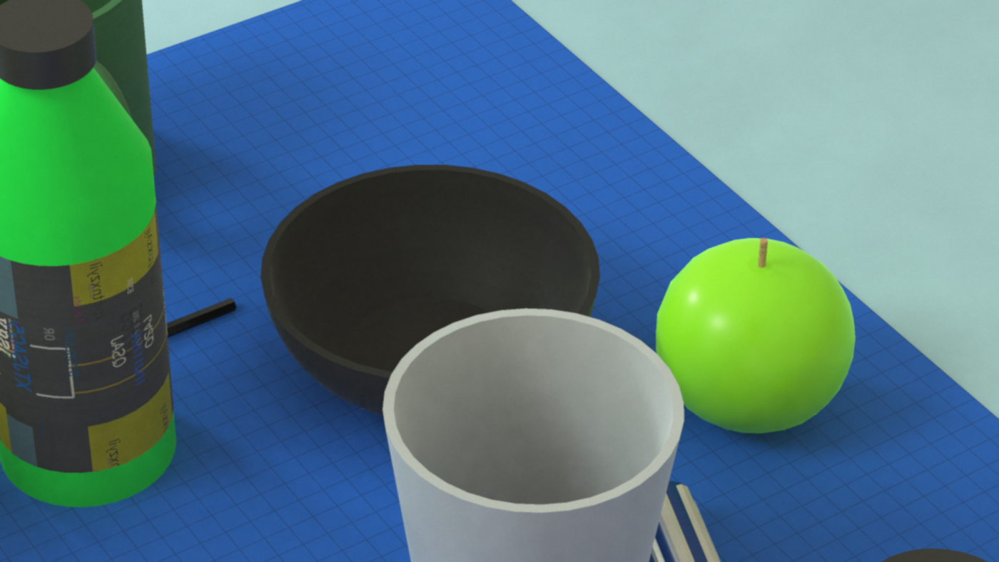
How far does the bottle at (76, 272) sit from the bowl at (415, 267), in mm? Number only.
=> 166
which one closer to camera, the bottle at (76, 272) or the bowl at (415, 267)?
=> bottle
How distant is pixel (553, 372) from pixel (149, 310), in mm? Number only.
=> 129
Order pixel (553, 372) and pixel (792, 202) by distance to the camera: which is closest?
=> pixel (553, 372)
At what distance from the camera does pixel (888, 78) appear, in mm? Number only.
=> 1061
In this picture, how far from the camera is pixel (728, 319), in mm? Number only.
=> 868
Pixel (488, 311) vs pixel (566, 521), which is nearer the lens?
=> pixel (566, 521)
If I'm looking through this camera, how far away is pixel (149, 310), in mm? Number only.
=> 844
